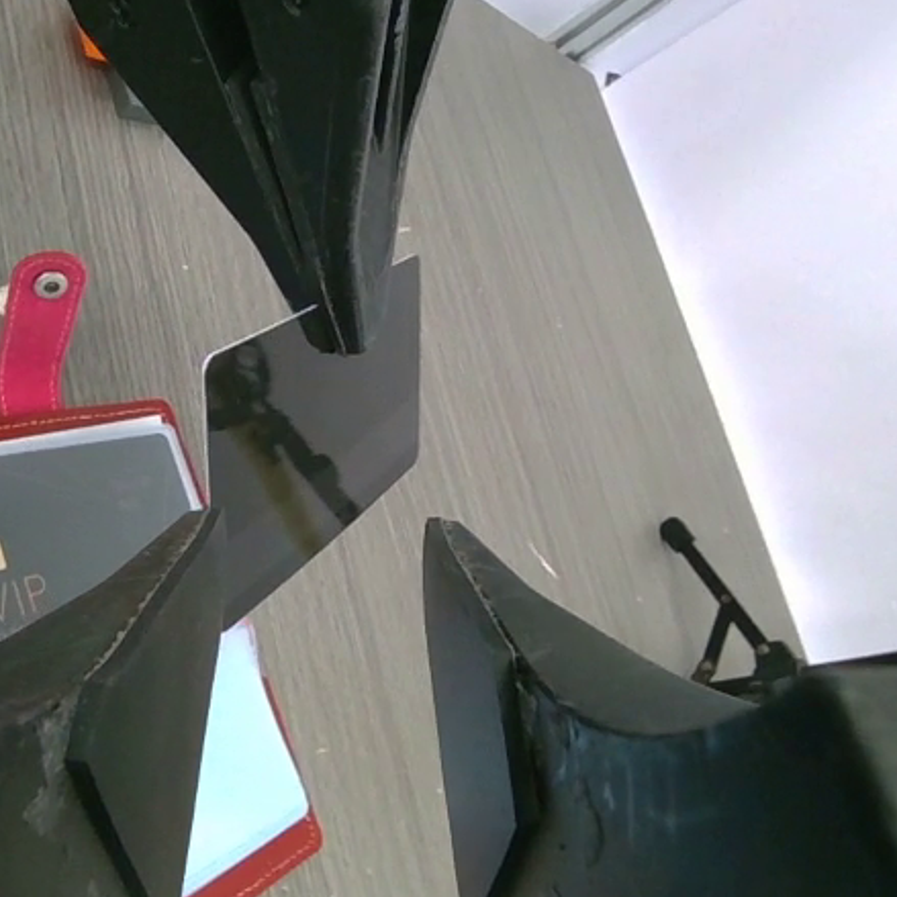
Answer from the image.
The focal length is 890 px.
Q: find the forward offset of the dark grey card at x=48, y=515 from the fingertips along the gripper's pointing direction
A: It's 6.2 cm.
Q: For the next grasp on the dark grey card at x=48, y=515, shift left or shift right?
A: Left, judging by the image.
